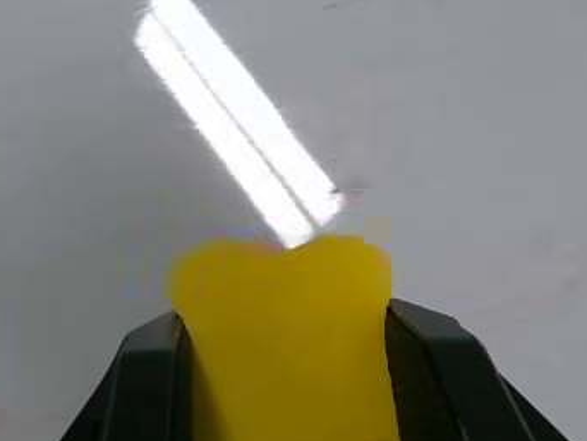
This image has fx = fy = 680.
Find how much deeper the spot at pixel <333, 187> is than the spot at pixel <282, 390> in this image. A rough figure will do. The spot at pixel <333, 187> is 4 cm farther back.
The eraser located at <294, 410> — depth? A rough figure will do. Estimated at 9 cm.
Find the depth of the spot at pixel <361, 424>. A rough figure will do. Roughly 9 cm from the viewpoint.
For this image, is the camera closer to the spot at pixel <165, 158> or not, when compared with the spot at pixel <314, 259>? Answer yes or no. No.
